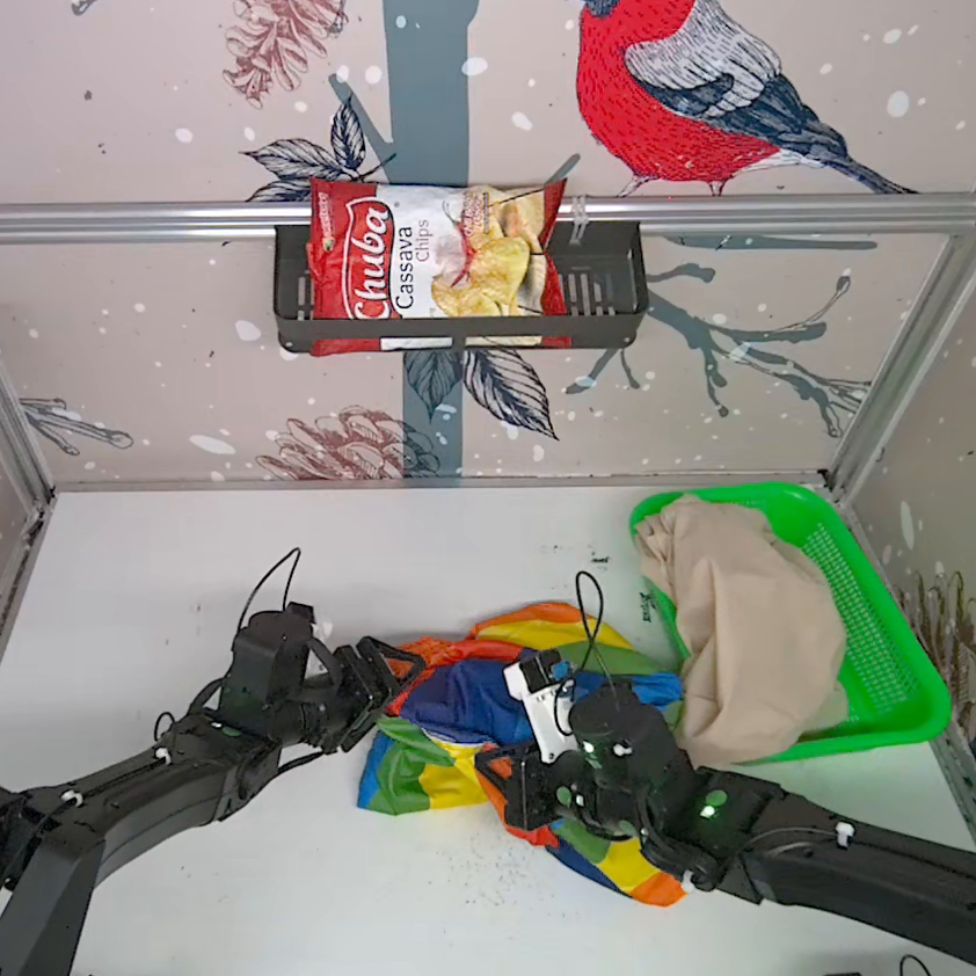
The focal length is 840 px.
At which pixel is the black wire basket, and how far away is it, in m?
(601, 270), 0.980 m
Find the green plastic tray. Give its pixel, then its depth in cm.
(890, 692), 96.4 cm
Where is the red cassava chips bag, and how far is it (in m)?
(424, 277), 0.911 m
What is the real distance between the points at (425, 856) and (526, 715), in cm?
24.2
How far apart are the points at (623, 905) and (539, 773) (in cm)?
22.5
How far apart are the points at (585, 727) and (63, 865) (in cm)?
37.2
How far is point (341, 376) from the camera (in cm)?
116.6
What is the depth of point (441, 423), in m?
1.230
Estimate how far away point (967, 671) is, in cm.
102.2
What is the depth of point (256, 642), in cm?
69.6
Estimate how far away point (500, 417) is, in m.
1.231
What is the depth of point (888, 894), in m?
0.510
